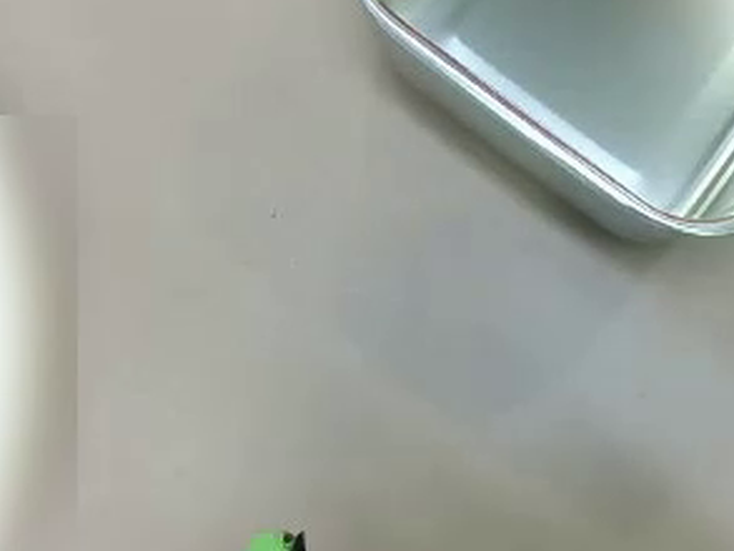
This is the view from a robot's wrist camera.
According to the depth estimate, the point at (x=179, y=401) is 0.248 meters from the camera.
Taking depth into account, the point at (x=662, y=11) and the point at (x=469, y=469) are 0.151 meters apart.
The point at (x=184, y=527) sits 0.243 meters from the camera.
